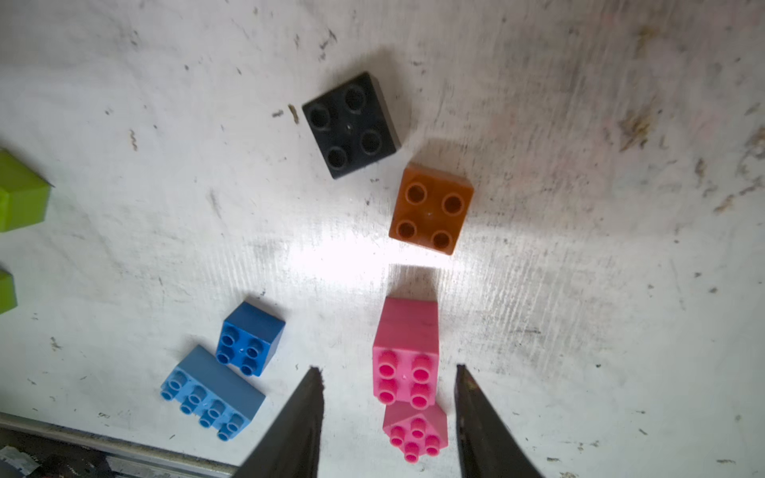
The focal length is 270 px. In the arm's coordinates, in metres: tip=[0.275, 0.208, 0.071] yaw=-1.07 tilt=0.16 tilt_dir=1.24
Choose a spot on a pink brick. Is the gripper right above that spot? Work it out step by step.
Pink brick: at (405, 349)
Where the gripper would land: (403, 284)
Error right in the image ≈ 0.005 m
Error up in the image ≈ -0.010 m
Image right, in the arm's axes = (cos(yaw), sin(yaw)) = (cos(-1.07), sin(-1.07)) = (0.480, -0.877)
Image up, in the arm's axes = (-sin(yaw), cos(yaw)) = (0.877, 0.480)
Move = error right × image right + error up × image up = 0.005 × (0.480, -0.877) + (-0.010) × (0.877, 0.480) = (-0.006, -0.009) m
Target = tip + move = (0.275, 0.208) + (-0.006, -0.009) = (0.269, 0.199) m
Length of the move = √((-0.006)² + (-0.009)²) = 0.011 m
Lined up (within 0.02 m)? 0.011 < 0.02, so yes
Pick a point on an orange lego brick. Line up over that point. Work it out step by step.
Orange lego brick: at (434, 193)
Where the gripper would land: (403, 284)
Error right in the image ≈ 0.014 m
Error up in the image ≈ 0.055 m
Image right, in the arm's axes = (cos(yaw), sin(yaw)) = (cos(-1.07), sin(-1.07)) = (0.480, -0.877)
Image up, in the arm's axes = (-sin(yaw), cos(yaw)) = (0.877, 0.480)
Move = error right × image right + error up × image up = 0.014 × (0.480, -0.877) + 0.055 × (0.877, 0.480) = (0.055, 0.014) m
Target = tip + move = (0.275, 0.208) + (0.055, 0.014) = (0.330, 0.222) m
Length of the move = √(0.055² + 0.014²) = 0.057 m
Already lined up (within 0.02 m)? 0.057 ≥ 0.02, so no
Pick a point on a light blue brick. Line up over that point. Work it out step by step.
Light blue brick: at (213, 394)
Where the gripper would land: (403, 284)
Error right in the image ≈ -0.131 m
Error up in the image ≈ -0.085 m
Image right, in the arm's axes = (cos(yaw), sin(yaw)) = (cos(-1.07), sin(-1.07)) = (0.480, -0.877)
Image up, in the arm's axes = (-sin(yaw), cos(yaw)) = (0.877, 0.480)
Move = error right × image right + error up × image up = -0.131 × (0.480, -0.877) + (-0.085) × (0.877, 0.480) = (-0.137, 0.074) m
Target = tip + move = (0.275, 0.208) + (-0.137, 0.074) = (0.138, 0.282) m
Length of the move = √((-0.137)² + 0.074²) = 0.156 m
Already lined up (within 0.02 m)? 0.156 ≥ 0.02, so no
